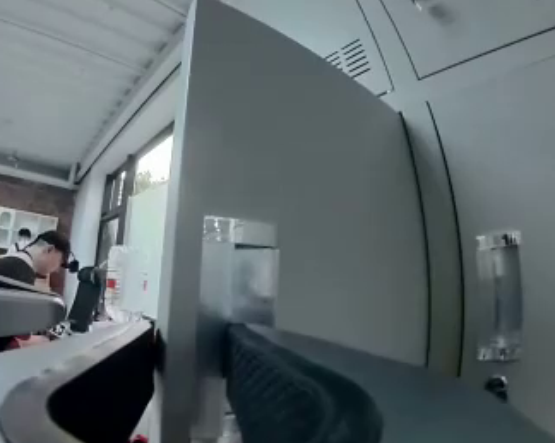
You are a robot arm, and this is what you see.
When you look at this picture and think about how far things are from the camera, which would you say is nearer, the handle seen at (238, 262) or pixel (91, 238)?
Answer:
The handle seen at (238, 262)
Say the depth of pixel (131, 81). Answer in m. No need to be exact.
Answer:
1.8 metres
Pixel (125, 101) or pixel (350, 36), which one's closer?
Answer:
Pixel (350, 36)
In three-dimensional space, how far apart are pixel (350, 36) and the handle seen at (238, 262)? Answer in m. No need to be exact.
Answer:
0.4 metres
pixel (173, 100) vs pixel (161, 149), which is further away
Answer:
Pixel (161, 149)
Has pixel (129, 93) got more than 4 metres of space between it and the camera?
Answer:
No
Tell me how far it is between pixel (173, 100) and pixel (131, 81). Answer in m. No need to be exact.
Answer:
0.5 metres
